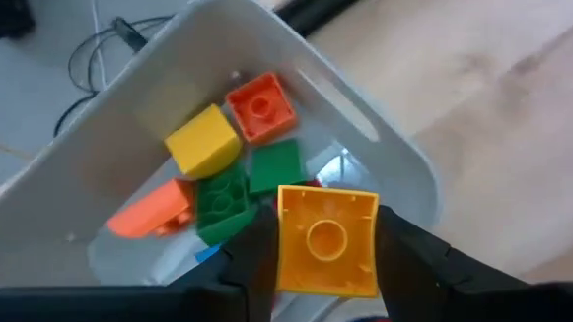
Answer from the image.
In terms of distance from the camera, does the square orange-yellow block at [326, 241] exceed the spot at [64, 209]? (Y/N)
N

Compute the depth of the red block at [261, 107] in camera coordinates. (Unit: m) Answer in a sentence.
In this image, the depth of the red block at [261, 107] is roughly 0.191m.

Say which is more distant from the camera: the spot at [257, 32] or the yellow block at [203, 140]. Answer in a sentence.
Comparing the yellow block at [203, 140] and the spot at [257, 32], the more distant object is the yellow block at [203, 140].

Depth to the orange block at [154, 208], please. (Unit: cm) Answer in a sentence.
Looking through the camera, the orange block at [154, 208] is about 18.3cm away.

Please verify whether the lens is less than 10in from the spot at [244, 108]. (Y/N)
Y

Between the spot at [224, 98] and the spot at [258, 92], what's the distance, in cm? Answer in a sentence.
The spot at [224, 98] and the spot at [258, 92] sit about 2.4cm from each other.

